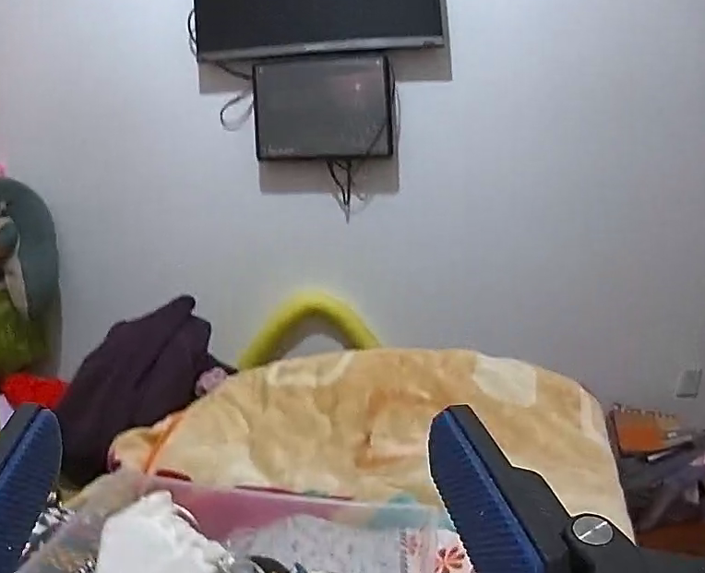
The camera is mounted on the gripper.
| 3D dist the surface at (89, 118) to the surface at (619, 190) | 171 cm |
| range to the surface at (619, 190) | 158 cm |
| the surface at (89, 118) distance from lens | 170 cm |
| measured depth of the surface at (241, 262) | 176 cm |
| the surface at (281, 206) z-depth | 170 cm |
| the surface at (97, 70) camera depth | 166 cm |
